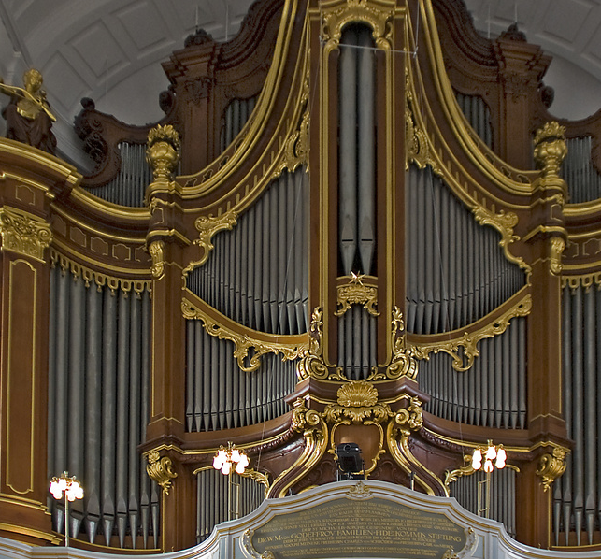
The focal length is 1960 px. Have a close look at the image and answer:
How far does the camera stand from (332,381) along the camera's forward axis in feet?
78.8

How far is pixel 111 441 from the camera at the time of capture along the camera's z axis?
2507 cm

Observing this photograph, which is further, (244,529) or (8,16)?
(8,16)

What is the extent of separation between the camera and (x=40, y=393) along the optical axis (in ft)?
81.4

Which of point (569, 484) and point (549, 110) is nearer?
point (569, 484)

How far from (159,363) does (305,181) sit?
3.07 metres

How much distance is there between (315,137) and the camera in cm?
2567

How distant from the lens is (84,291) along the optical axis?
85.7 feet

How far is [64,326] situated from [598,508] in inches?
286

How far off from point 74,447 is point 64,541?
58.8 inches

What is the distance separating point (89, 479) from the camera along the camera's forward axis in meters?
24.8

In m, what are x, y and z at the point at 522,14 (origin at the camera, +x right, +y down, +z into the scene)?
(3.40, -4.07, 29.93)

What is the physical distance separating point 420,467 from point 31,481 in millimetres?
4767

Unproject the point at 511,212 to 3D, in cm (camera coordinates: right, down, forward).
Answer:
(284, -90, 2625)

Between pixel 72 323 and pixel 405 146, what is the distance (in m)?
4.95

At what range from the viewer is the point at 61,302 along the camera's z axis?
2579 centimetres

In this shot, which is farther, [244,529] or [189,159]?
[189,159]

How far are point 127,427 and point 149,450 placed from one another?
559 millimetres

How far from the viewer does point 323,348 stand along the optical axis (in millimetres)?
24254

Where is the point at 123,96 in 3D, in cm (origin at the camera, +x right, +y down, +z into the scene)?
(-271, -281, 3011)

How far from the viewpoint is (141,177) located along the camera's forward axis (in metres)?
27.5
